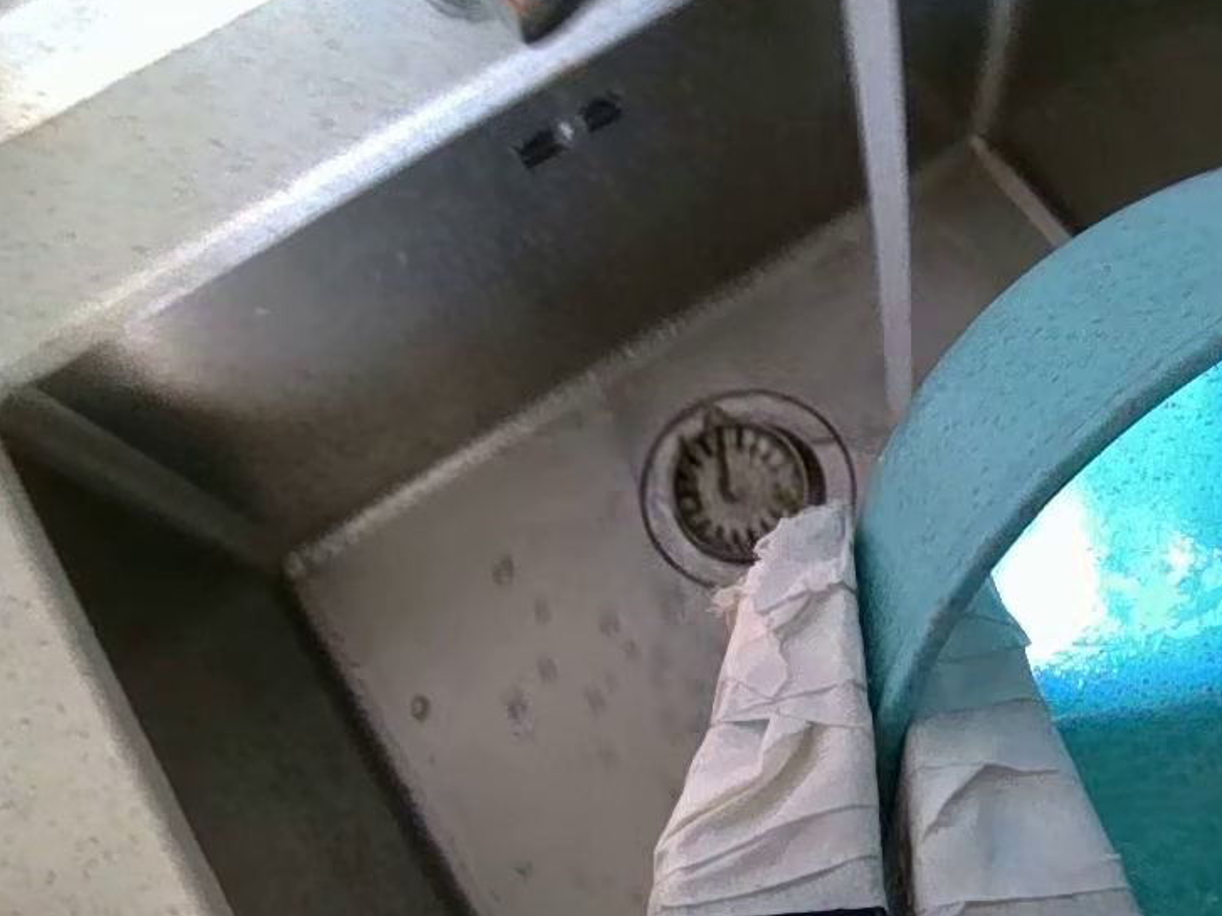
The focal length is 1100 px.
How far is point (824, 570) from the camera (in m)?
0.107
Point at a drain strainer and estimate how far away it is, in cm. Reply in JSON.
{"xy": [745, 464], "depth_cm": 58.3}
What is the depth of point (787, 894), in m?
0.080
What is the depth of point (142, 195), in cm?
41.9
